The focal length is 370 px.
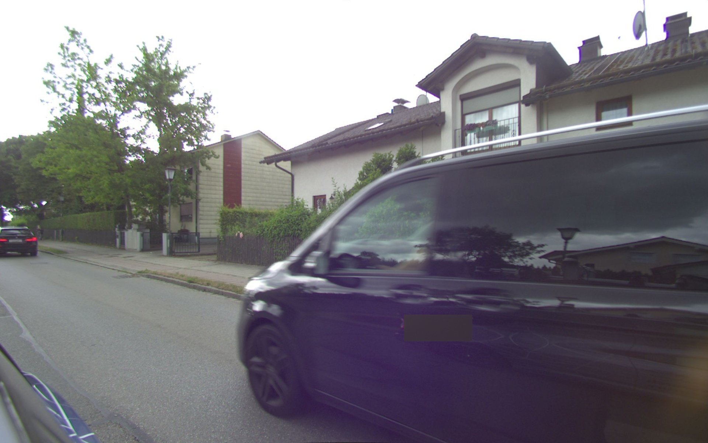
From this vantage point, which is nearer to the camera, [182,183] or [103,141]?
[103,141]

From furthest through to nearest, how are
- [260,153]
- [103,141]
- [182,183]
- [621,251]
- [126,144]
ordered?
[260,153] → [126,144] → [182,183] → [103,141] → [621,251]

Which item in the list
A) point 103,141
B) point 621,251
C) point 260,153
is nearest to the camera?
point 621,251

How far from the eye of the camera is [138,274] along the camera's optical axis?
11.5m

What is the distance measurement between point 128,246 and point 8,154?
131 ft

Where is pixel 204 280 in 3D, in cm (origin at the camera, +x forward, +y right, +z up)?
(928, -364, -148)

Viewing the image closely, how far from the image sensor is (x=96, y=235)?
26.3 metres

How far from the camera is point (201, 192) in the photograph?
2578 cm

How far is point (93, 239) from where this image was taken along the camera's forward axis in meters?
26.6

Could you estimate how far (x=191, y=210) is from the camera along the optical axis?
26.6 metres

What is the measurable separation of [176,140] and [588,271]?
23597 millimetres

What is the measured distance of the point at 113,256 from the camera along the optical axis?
1908 centimetres

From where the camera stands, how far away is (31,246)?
17.6 metres

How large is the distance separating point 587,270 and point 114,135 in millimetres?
26692

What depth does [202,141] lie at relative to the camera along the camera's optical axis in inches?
893

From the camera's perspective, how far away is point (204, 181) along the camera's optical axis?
25918mm

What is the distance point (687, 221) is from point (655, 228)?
13cm

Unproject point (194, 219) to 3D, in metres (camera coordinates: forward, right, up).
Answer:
(26.17, -10.99, 0.05)

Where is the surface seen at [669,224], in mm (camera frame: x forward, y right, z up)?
(1354, 1179, -16)

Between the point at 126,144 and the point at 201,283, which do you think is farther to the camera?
the point at 126,144

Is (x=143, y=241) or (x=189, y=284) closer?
(x=189, y=284)

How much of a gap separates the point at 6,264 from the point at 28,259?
9.86 feet

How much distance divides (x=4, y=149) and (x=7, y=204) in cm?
833
